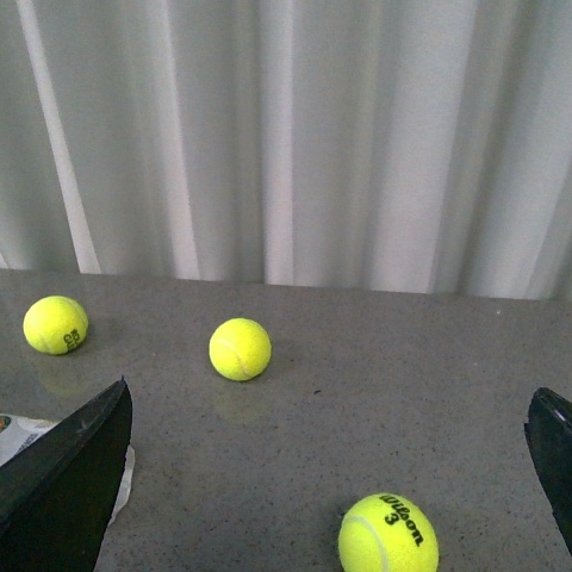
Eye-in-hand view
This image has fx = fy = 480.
### Alignment to the tennis ball @ <386, 535>, two components please: lateral and vertical. Tell me briefly.
Go 5.9 cm right and 22.2 cm down.

### How much does the wrist need to advance for the fingertips to be even with the tennis ball @ <386, 535>? Tell me briefly.
About 11.1 cm along the axis.

